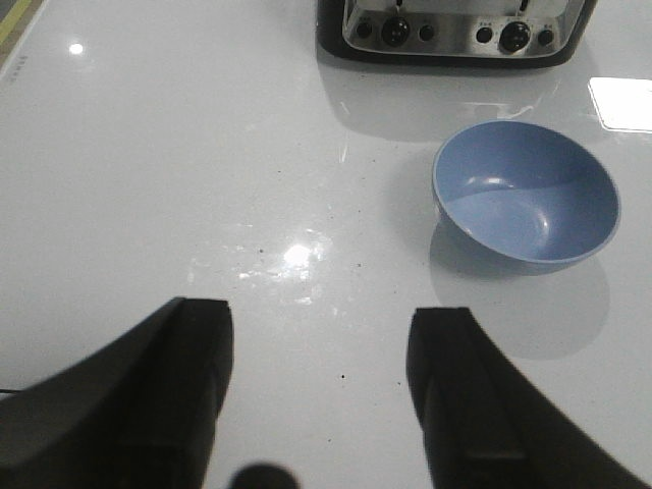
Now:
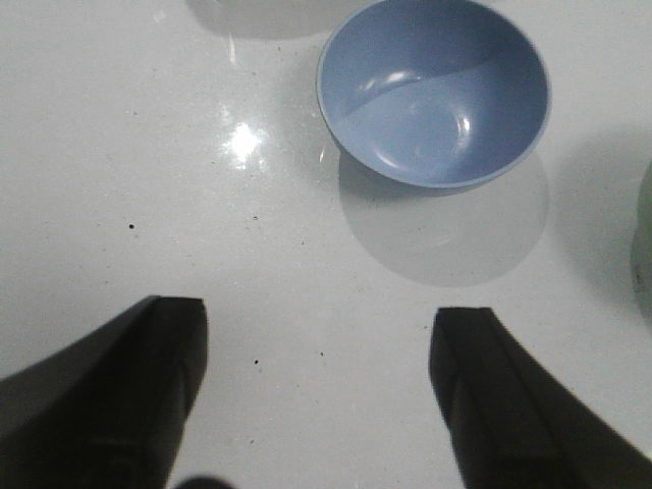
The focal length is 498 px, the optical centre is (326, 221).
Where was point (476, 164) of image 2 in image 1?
[551, 258]
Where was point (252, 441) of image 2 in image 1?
[327, 444]
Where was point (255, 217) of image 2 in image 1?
[358, 264]
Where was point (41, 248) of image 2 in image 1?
[188, 253]
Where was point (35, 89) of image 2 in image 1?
[208, 141]
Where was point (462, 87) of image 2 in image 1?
[544, 199]
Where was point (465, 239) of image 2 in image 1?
[534, 319]
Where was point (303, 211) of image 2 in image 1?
[398, 268]
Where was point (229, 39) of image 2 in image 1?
[359, 133]
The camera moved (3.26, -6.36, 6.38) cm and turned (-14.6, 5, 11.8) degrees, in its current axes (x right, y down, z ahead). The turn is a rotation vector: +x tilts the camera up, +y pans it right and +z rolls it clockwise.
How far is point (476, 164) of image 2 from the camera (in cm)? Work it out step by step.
Match in image 1: (551, 258)
Lens distortion: small
With the camera's turn undone = (551, 258) rotated by (14.6, -5, -11.8) degrees = (495, 89)
Parallax in y = 89 - 164 = -75 px
Pixels from centre = 89 - 221 = -132 px
Depth = (focal length * move down - pixels from centre * move ahead) / parallax = (498 * (-6.36) - (-132) * 6.38) / (-75) = (-3167.28 - (-842.16)) / (-75) = -2325.12 / (-75) = 31.0 cm
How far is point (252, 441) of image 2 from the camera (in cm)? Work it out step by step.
Match in image 1: (327, 444)
Lens distortion: small
With the camera's turn undone = (327, 444) rotated by (14.6, -5, -11.8) degrees = (315, 305)
Parallax in y = 305 - 441 = -136 px
Pixels from centre = 305 - 221 = 84 px
Depth = (focal length * move down - pixels from centre * move ahead) / parallax = (498 * (-6.36) - 84 * 6.38) / (-136) = (-3167.28 - 535.92) / (-136) = -3703.2 / (-136) = 27.2 cm
